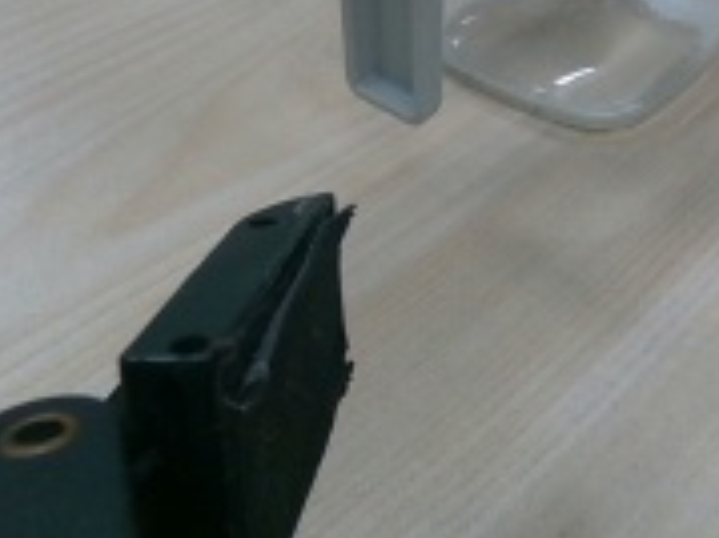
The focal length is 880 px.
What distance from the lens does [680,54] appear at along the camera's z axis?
7.76 inches

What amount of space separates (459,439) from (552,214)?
2.26 inches

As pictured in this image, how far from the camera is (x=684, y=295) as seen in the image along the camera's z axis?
0.554 feet

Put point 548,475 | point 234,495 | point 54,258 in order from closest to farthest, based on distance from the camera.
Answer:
point 234,495, point 548,475, point 54,258

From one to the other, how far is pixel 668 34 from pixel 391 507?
0.120 m

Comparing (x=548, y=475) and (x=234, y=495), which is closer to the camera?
(x=234, y=495)

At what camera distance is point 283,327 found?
0.080 metres

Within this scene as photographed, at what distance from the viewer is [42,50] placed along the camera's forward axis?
24.7cm

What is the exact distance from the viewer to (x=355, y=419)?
0.161 meters

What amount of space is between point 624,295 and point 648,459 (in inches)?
1.43

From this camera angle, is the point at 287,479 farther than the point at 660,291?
No

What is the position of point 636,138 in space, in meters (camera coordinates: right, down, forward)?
(0.066, -0.031, 0.200)

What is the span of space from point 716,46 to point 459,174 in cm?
7.8

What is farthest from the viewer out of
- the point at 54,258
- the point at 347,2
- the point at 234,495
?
the point at 54,258

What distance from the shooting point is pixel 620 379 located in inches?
6.23

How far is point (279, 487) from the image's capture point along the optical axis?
0.261 ft

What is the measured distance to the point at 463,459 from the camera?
6.02 inches

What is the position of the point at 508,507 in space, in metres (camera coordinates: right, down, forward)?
(0.025, 0.039, 0.146)

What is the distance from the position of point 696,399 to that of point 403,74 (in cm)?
8.4

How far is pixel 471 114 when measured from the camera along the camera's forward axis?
0.696 ft

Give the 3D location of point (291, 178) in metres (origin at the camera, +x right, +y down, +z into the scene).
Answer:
(-0.015, -0.021, 0.204)
